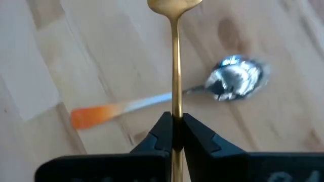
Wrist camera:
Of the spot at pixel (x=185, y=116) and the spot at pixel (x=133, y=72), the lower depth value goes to the spot at pixel (x=185, y=116).
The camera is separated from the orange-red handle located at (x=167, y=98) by 13.9 cm.
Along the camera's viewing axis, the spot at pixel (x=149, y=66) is 14.1 cm out.
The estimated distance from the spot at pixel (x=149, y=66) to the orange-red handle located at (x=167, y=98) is 3.2 cm.
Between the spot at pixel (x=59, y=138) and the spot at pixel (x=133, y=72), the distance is 9.1 cm.
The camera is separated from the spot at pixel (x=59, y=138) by 14.9 cm.
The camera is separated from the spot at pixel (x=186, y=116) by 9.6 cm.
